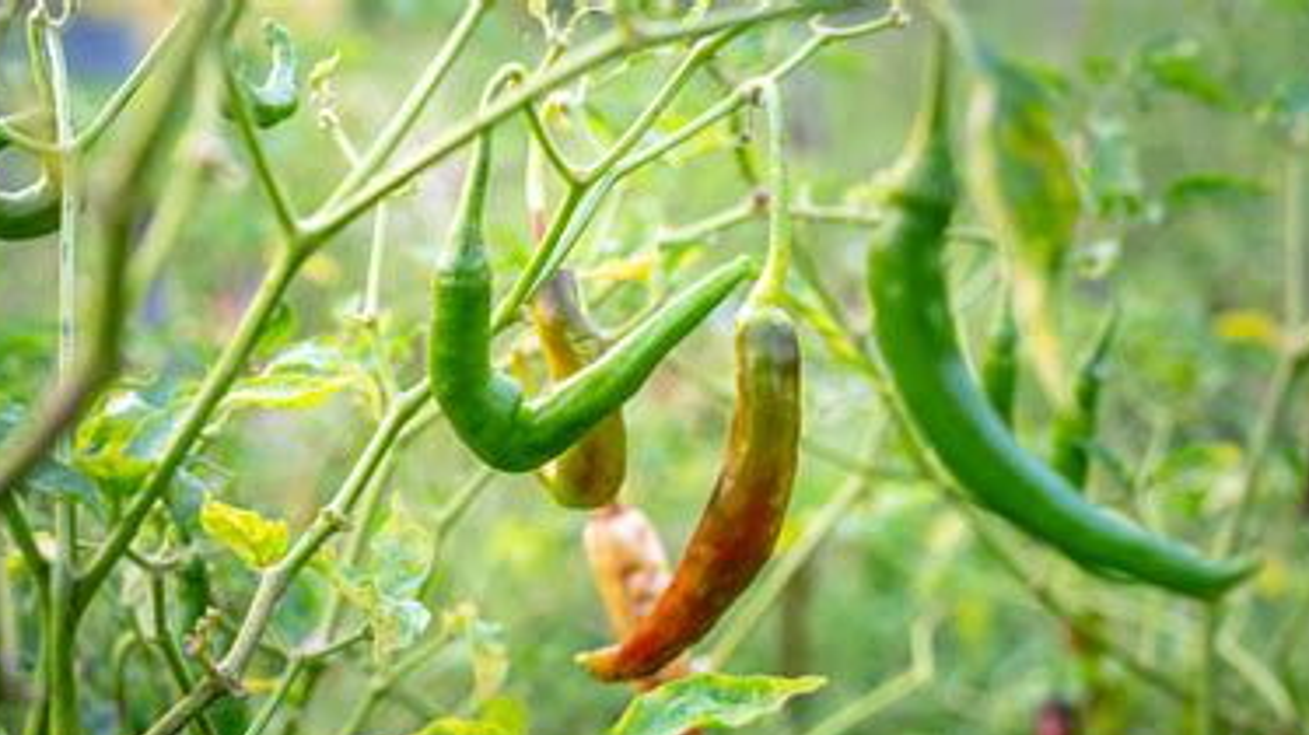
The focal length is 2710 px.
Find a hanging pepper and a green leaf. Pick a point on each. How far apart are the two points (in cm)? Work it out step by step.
Hanging pepper: at (740, 477), depth ≈ 51.0 cm
Green leaf: at (698, 708), depth ≈ 51.4 cm
Difference in the image plane ≈ 4.5 cm
Depth difference = 51.4 - 51.0 = 0.4 cm
Distance = √(difference in the image plane² + depth difference²) = √(4.5² + 0.4²) = 4.5 cm
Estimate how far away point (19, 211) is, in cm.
50.8
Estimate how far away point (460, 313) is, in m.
0.476
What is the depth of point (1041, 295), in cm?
46.1
